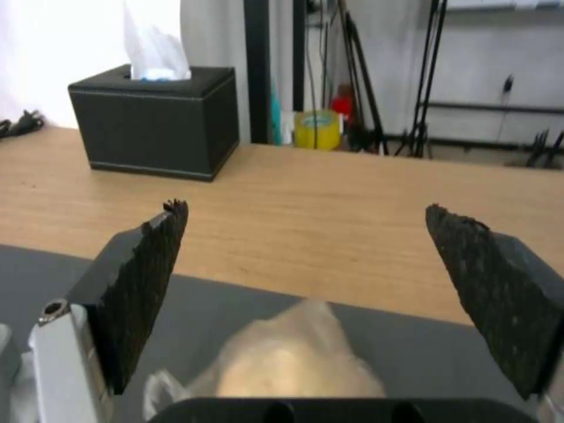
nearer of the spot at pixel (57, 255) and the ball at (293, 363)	The ball at (293, 363)
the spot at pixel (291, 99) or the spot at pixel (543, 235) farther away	The spot at pixel (291, 99)
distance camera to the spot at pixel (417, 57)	232.8 cm
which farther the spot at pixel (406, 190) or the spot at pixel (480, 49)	The spot at pixel (480, 49)
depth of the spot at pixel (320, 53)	149.5 cm
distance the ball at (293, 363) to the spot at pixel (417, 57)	264.6 cm
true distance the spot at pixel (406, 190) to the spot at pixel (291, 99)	86.3 cm
